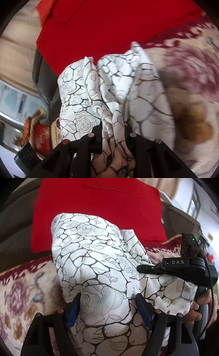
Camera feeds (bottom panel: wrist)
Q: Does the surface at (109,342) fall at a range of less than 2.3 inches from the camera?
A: nope
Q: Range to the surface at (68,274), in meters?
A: 0.113 meters
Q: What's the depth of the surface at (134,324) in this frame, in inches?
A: 3.4 inches
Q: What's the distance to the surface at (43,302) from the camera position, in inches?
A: 5.8 inches
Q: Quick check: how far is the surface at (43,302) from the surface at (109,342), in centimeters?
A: 17.5 centimeters
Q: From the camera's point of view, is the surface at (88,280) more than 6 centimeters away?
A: yep
